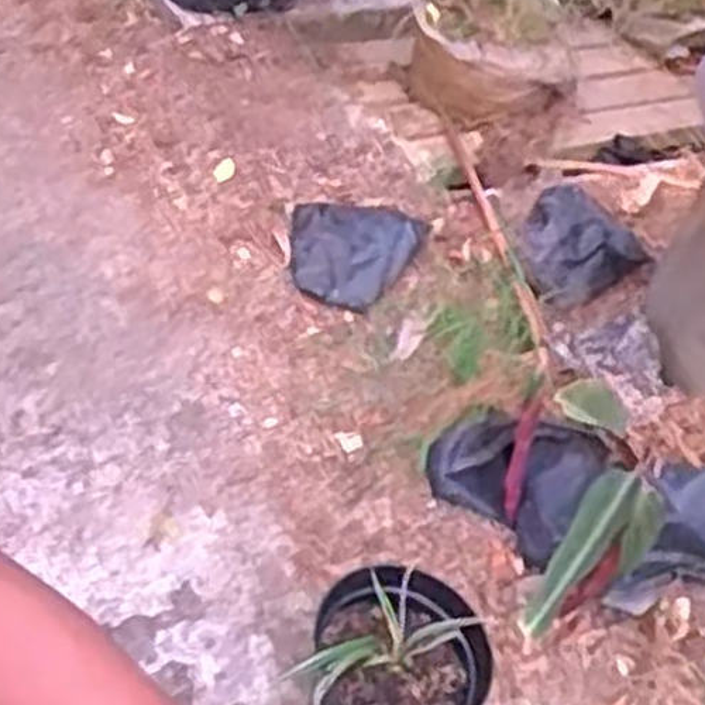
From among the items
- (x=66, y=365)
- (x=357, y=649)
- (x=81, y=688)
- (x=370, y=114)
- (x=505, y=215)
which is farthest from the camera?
(x=370, y=114)

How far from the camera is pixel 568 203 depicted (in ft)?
4.126

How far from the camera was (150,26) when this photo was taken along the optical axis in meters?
1.588

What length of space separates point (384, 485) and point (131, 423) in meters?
0.242

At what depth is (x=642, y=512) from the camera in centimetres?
88.3

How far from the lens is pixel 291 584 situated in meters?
0.955

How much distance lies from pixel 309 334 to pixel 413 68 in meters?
0.649

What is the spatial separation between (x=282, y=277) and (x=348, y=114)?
1.384 ft

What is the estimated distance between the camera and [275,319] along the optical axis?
3.895 ft

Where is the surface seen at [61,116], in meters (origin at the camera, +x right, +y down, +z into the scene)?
(-0.376, -0.305, 1.406)

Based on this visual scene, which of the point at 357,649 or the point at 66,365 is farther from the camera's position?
the point at 66,365

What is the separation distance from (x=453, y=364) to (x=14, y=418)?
1.454 feet

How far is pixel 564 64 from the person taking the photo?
5.170 feet

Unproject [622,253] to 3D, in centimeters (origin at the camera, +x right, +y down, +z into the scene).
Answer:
(29.9, -11.1, 125.7)

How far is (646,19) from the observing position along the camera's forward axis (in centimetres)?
188.7

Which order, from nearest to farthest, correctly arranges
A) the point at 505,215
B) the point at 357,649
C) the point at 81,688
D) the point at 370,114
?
the point at 81,688 → the point at 357,649 → the point at 505,215 → the point at 370,114

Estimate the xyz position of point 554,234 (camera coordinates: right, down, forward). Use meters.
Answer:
(0.220, -0.129, 1.227)

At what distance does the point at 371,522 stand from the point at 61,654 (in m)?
0.662

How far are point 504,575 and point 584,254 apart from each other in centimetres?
42.2

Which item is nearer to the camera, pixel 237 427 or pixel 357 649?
pixel 357 649

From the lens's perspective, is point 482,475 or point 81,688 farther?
point 482,475

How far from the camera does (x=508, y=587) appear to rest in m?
0.969

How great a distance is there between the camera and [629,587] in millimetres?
974
